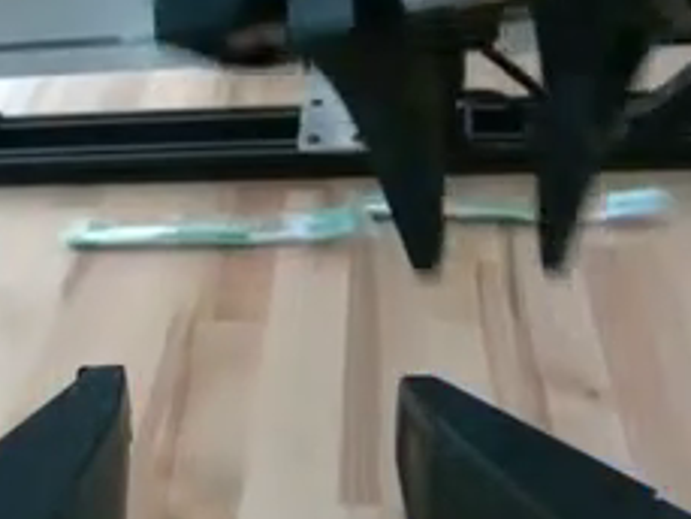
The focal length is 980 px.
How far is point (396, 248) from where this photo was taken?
1.980 feet

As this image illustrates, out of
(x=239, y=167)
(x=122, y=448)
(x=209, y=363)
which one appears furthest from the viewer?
(x=239, y=167)

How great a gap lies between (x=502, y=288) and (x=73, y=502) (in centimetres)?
50.8

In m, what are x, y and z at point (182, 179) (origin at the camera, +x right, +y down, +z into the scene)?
(-0.115, -0.056, 0.675)

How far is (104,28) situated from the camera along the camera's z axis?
3.056m

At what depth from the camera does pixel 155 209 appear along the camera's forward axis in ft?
2.133

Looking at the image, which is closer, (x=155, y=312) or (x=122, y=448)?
(x=122, y=448)

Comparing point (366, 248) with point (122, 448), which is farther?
point (366, 248)

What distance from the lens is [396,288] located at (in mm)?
574

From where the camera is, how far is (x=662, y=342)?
534mm

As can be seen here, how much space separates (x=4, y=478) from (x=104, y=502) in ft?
0.042

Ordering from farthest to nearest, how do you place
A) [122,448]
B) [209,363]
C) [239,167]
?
[239,167]
[209,363]
[122,448]

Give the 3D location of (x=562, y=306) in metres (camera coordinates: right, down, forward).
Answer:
(0.114, 0.025, 0.558)

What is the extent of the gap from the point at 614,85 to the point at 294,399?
0.914ft

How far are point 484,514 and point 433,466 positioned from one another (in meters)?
0.012

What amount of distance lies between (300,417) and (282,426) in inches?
0.41

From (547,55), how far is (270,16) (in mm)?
81

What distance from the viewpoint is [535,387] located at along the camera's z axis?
508 millimetres

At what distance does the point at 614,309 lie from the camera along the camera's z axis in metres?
0.555

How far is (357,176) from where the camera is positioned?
670mm

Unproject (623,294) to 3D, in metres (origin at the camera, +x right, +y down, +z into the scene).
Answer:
(0.146, 0.018, 0.564)

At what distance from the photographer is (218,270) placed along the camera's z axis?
59.2cm
